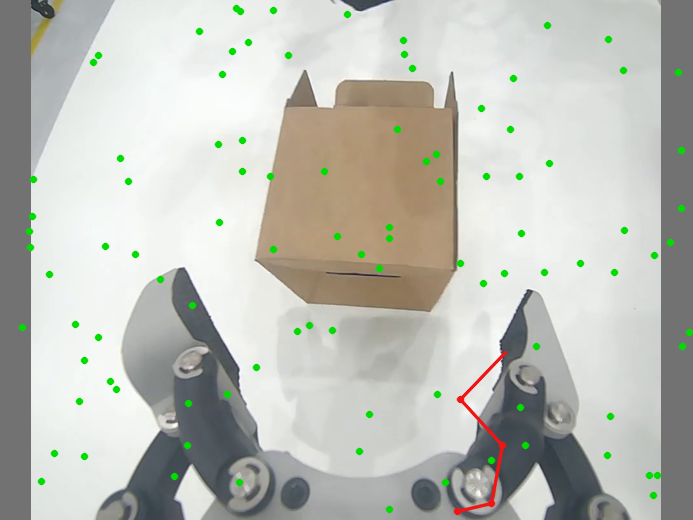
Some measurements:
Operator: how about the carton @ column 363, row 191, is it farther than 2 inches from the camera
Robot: Yes.
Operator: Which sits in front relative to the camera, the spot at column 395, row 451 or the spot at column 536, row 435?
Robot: The spot at column 536, row 435 is nearer the lens.
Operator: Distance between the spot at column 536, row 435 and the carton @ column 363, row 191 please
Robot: Approximately 4.1 inches.
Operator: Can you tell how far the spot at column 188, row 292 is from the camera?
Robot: Approximately 3.8 inches.
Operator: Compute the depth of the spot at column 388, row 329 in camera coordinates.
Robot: It's about 7.5 inches away.
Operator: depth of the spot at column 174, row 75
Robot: It's 11.7 inches away.
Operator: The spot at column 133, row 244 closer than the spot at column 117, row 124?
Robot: Yes.
